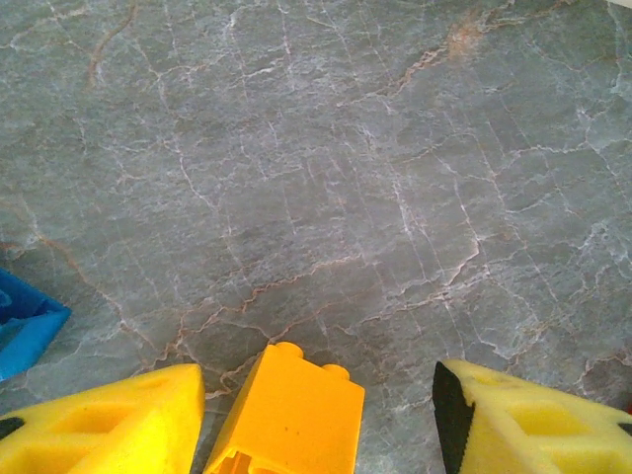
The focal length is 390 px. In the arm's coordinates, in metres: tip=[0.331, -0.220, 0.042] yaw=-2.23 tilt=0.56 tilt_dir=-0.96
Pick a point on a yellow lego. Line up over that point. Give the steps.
Yellow lego: pixel (292, 424)
Where the gripper would land: (307, 368)
Gap right in the picture ≈ -0.005 m
Gap up in the picture ≈ -0.011 m
Picture right, in the arm's axes = (cos(yaw), sin(yaw)) = (cos(-2.23), sin(-2.23)) = (-0.612, -0.790)
Picture up, in the arm's axes = (-sin(yaw), cos(yaw)) = (0.790, -0.612)
Move = gap right × picture right + gap up × picture up = -0.005 × (-0.612, -0.790) + (-0.011) × (0.790, -0.612) = (-0.006, 0.011) m
Target = tip + move = (0.331, -0.220) + (-0.006, 0.011) = (0.325, -0.209) m
Length of the move = √((-0.006)² + 0.011²) = 0.013 m
Lined up to begin with (within 0.02 m)? 0.013 < 0.02, so yes
